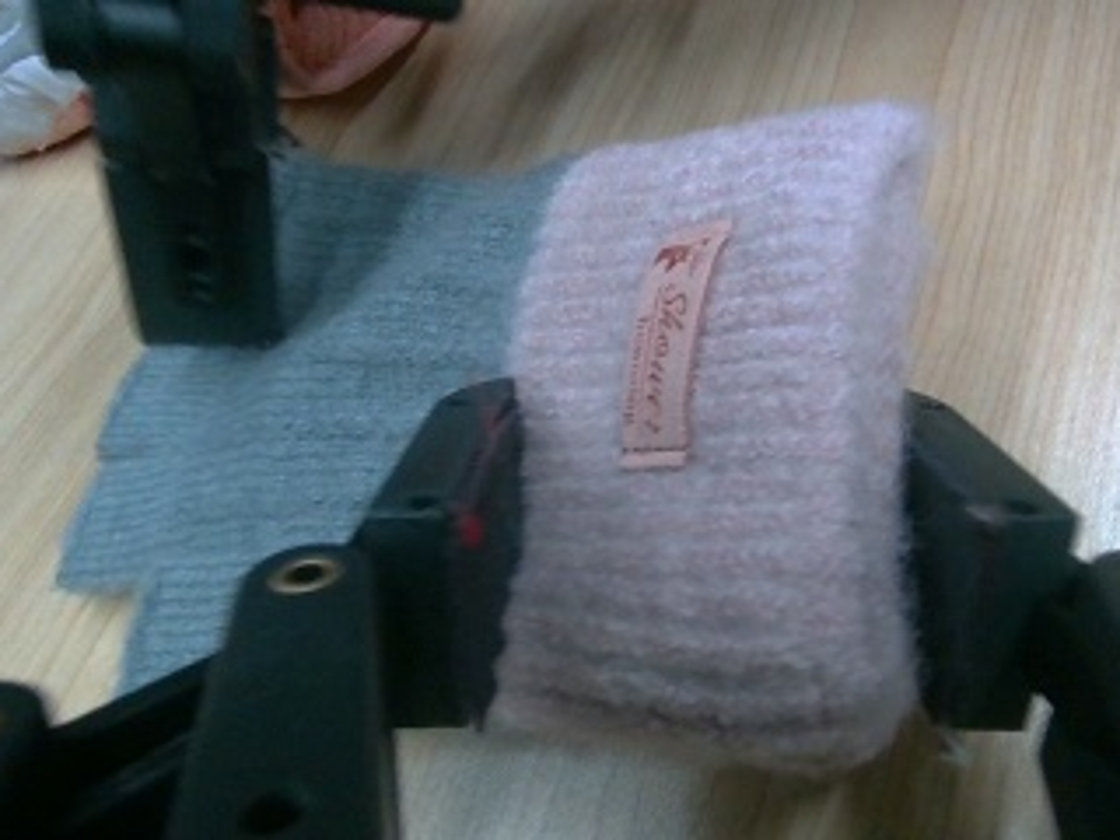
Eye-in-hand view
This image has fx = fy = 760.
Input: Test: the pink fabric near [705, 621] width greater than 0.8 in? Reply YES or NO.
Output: YES
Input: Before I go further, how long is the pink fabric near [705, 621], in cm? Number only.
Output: 7.7
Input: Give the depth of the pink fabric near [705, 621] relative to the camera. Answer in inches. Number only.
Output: 3.1
